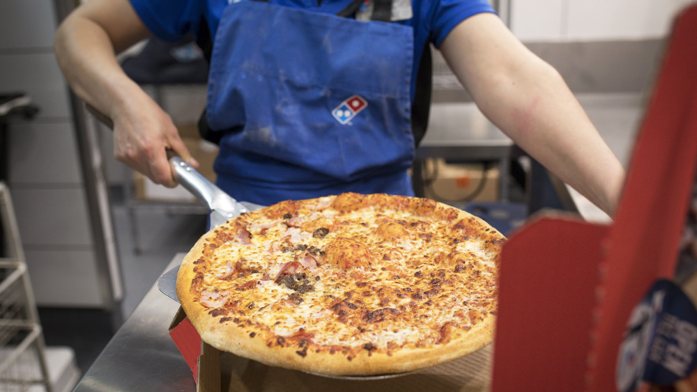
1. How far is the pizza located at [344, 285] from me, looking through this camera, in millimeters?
It's about 812 millimeters away.
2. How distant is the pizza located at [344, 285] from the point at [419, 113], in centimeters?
The distance is about 45.5 centimeters.
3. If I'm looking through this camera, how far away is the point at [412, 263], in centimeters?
The camera is 85.5 centimeters from the point at [412, 263].
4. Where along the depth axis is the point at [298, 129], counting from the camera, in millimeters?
The camera is 1098 millimeters from the point at [298, 129].
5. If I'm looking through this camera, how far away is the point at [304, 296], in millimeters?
Somewhere near 791 millimeters.
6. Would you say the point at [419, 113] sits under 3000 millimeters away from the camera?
yes
